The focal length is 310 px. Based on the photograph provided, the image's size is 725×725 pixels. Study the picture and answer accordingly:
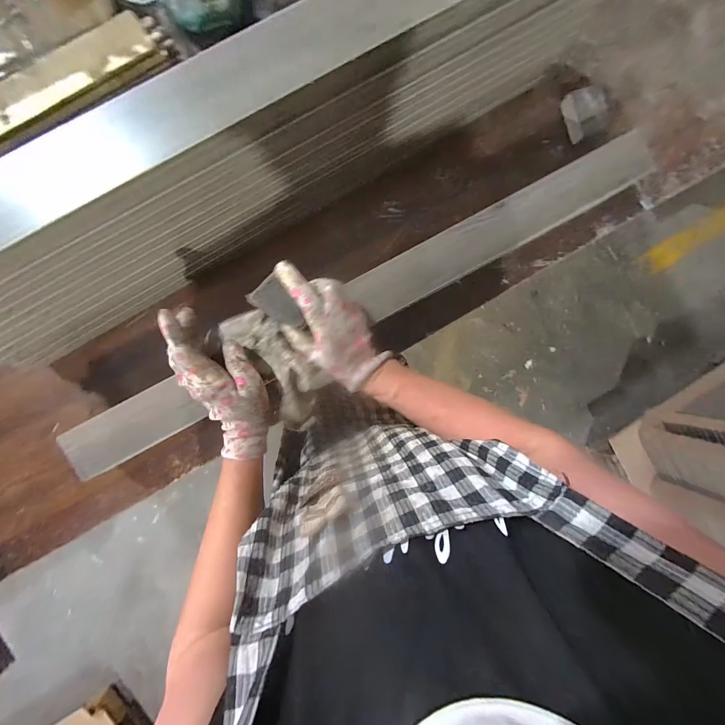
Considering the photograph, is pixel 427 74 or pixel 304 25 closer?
pixel 304 25

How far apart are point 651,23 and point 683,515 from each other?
1386 millimetres

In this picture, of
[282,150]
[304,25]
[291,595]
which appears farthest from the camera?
[282,150]

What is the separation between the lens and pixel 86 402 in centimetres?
44.0

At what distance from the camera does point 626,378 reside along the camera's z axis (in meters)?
1.336

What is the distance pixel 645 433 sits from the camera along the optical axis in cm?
116.4

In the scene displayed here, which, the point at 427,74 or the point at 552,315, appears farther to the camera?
the point at 552,315

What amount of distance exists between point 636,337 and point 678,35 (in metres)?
1.157

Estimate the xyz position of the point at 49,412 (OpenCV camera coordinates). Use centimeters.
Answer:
(-43.6, 7.0, 43.2)

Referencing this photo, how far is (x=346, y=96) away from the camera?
31.2cm

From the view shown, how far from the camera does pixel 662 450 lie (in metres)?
1.112

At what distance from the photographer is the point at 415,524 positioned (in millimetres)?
220

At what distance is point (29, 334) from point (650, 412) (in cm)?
183.1

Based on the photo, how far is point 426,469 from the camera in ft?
0.889

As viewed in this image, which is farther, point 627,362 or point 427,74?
point 627,362

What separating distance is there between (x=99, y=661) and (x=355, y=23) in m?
2.065

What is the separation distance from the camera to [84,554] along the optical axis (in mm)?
1196

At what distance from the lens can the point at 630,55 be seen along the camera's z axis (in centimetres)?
51.8

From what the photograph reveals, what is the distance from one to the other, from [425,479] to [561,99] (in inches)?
24.43

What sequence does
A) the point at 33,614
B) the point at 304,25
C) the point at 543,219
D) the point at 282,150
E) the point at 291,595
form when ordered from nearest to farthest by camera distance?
the point at 291,595 < the point at 304,25 < the point at 282,150 < the point at 543,219 < the point at 33,614

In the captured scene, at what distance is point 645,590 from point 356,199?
49.8 centimetres

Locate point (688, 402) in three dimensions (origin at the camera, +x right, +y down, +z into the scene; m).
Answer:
(1.238, 0.152, 1.179)

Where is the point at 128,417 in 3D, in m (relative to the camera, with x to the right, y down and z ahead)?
(-0.281, 0.066, 0.374)
